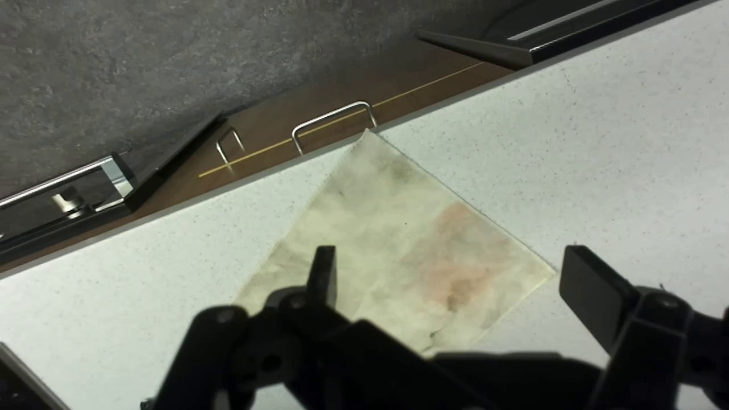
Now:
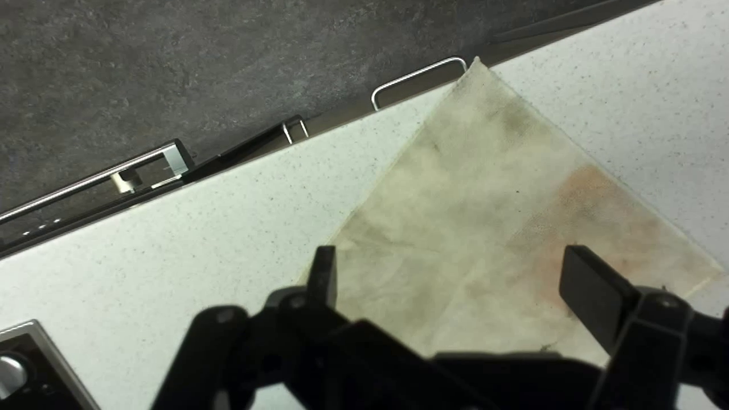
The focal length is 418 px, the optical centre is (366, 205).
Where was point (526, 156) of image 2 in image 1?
[411, 197]
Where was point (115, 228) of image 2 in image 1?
[69, 264]
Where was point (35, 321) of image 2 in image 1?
[1, 343]
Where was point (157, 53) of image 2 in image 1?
[79, 39]
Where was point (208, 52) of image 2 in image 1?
[134, 38]
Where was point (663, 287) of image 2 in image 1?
[516, 285]
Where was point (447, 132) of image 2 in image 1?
[349, 181]
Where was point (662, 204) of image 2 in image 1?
[512, 228]
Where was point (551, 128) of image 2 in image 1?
[428, 177]
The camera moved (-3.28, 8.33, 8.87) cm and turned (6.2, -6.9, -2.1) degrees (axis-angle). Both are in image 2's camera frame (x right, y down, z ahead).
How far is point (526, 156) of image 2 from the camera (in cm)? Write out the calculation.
In image 1: (411, 197)
Lens distortion: small
Corrected for the turn = (411, 197) rotated by (-6.2, 6.9, 2.1) degrees = (463, 245)
Shift in y = 245 − 156 = 89 px
Pixels from centre = 245 − 205 = 40 px
Depth = (focal length × move down − pixels from centre × move ahead) ÷ shift = (418 × 8.33 − 40 × 8.87) ÷ 89 = (3481.94 − 354.8) ÷ 89 = 3127.14 ÷ 89 = 35.1 cm
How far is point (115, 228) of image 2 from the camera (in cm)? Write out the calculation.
In image 1: (69, 264)
Lens distortion: small
Corrected for the turn = (69, 264) rotated by (-6.2, 6.9, 2.1) degrees = (132, 295)
Shift in y = 295 − 228 = 67 px
Pixels from centre = 295 − 205 = 90 px
Depth = (focal length × move down − pixels from centre × move ahead) ÷ shift = (418 × 8.33 − 90 × 8.87) ÷ 67 = (3481.94 − 798.3) ÷ 67 = 2683.64 ÷ 67 = 40.1 cm
